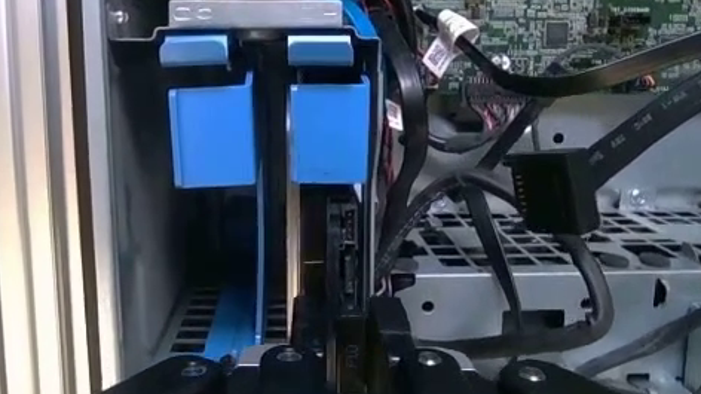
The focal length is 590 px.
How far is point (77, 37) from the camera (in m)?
0.14
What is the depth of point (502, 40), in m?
0.29
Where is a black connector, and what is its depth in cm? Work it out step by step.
Location: (556, 194)
Edges: (546, 151), (560, 233)
Apparent span = √((560 − 546)² + (233 − 151)²) = 83 px
Actual span ≈ 1.4 cm
Distance from the camera = focal length × actual span / apparent span = 590 × 1.4 / 83 = 10.0 cm
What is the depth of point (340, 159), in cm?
15.4
